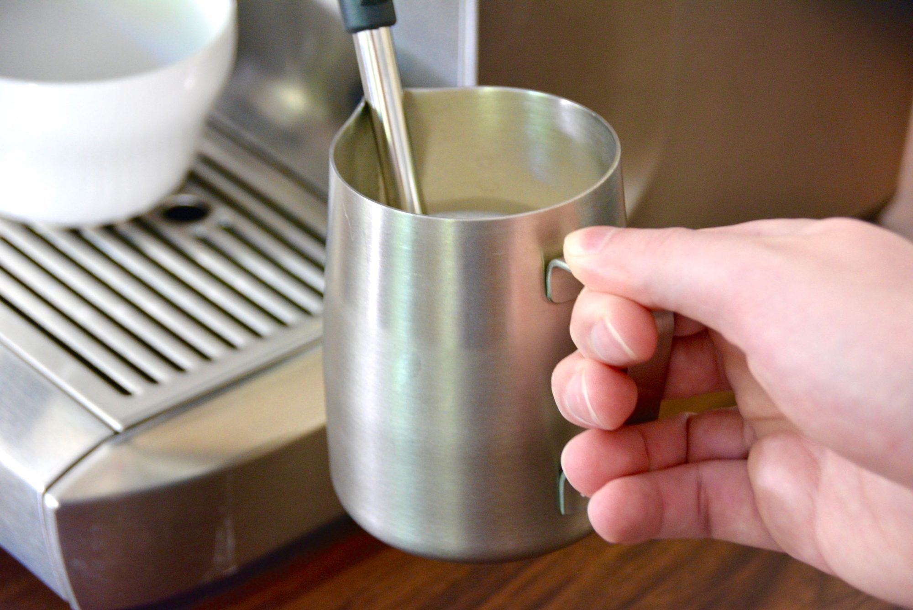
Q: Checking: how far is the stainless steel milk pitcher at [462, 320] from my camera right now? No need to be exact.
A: Depth: 37 centimetres.
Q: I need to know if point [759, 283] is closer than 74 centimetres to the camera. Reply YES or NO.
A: YES
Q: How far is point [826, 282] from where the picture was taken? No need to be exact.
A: 37 centimetres or so.
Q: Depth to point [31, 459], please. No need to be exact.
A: That's 44 centimetres.
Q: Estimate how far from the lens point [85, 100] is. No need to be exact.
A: 47 centimetres or so.
